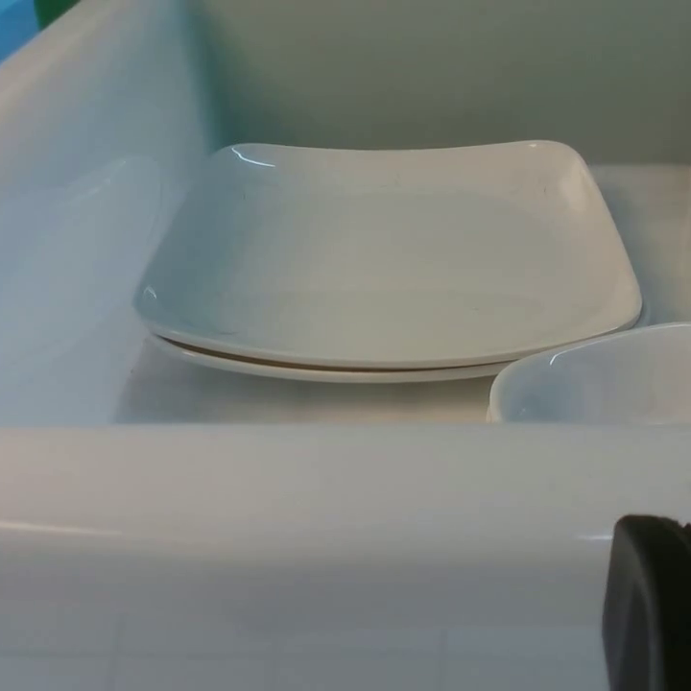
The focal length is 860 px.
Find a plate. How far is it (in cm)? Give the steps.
Pixel: (388, 260)
Endpoints: (152, 259), (626, 254)
Span in the image = √((626 - 152)² + (259 - 254)²) = 474 px
Real span ≈ 24.1 cm
Depth = focal length × real span / span in the image = 860 × 24.1 / 474 = 43.7 cm
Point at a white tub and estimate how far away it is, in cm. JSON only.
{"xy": [37, 545], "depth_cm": 12.5}
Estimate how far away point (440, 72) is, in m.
0.563
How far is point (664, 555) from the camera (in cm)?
10.0
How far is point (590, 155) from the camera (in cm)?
59.0
